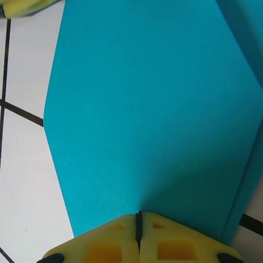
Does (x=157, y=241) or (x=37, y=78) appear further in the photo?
(x=37, y=78)

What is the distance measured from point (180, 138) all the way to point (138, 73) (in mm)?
28

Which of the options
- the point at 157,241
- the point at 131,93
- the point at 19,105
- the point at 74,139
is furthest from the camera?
the point at 19,105

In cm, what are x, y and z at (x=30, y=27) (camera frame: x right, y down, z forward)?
(-5.1, -5.2, 12.5)

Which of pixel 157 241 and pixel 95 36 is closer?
pixel 157 241

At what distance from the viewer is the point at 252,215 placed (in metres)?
0.073

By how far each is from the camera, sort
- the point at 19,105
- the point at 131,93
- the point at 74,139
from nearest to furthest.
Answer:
the point at 131,93
the point at 74,139
the point at 19,105

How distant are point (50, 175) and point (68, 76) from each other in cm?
5.2

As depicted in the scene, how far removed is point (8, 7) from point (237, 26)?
7.0cm

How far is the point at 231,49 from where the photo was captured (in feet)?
0.229

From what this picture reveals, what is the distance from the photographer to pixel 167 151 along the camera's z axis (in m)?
0.084

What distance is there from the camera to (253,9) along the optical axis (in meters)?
0.066

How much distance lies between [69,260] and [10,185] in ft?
0.350

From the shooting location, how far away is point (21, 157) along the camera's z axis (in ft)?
0.460

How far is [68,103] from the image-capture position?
0.365 feet

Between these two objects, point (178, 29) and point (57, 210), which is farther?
point (57, 210)

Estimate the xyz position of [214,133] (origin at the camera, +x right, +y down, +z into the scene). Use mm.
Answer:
(25, 1, 75)

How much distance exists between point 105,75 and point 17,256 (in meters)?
0.132

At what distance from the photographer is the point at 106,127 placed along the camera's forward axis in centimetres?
9.9

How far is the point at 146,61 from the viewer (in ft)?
0.280

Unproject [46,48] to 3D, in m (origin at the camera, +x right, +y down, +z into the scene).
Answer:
(-0.041, -0.040, 0.119)

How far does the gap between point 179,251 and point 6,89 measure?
128mm

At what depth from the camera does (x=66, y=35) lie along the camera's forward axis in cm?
10.8
